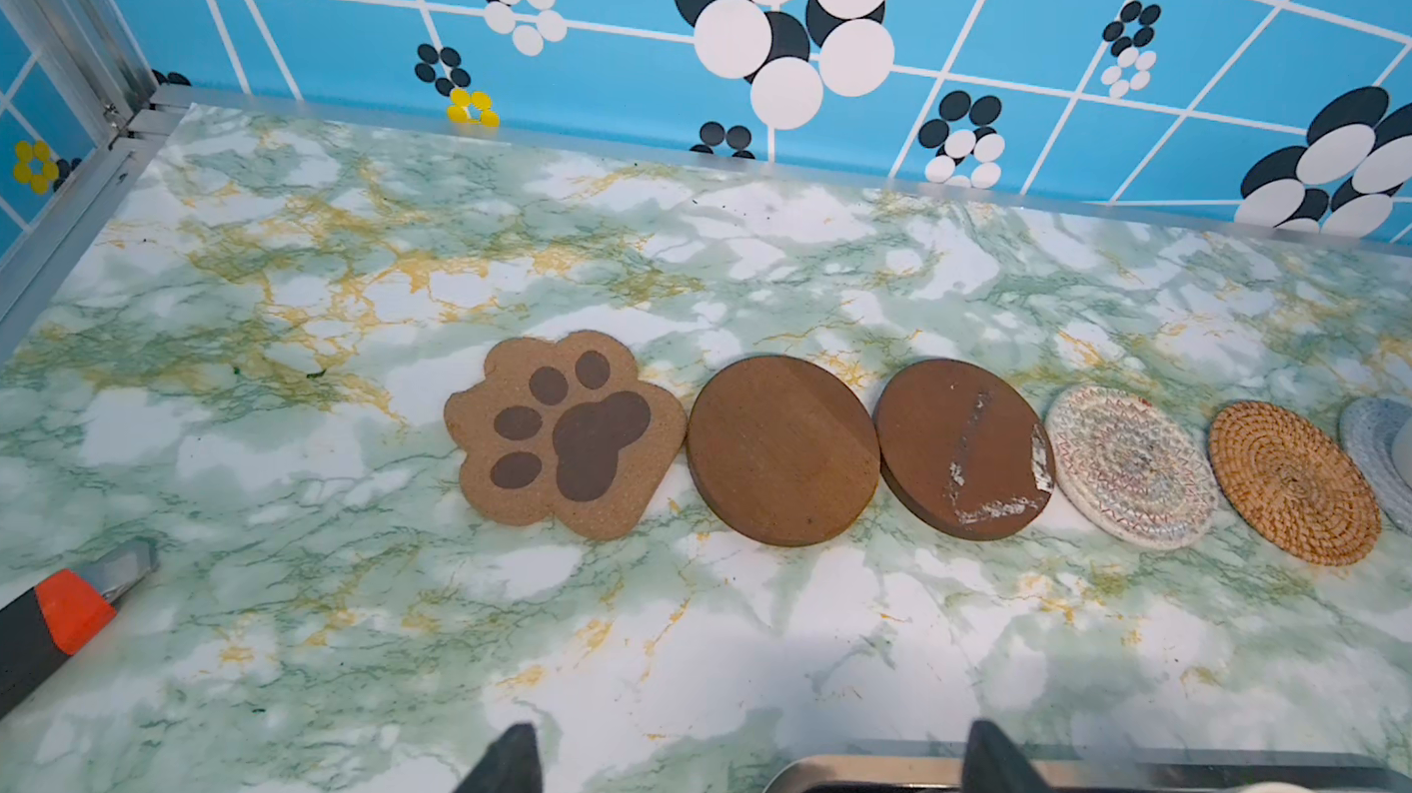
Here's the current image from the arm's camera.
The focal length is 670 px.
- For a two-finger grasp, how wide is the brown paw-shaped coaster seen at [570, 436], in cm?
- 11.4 cm
- Check which of the woven tan rattan coaster seen at [1296, 486] and the brown paw-shaped coaster seen at [570, 436] is farther from the camera.
- The woven tan rattan coaster
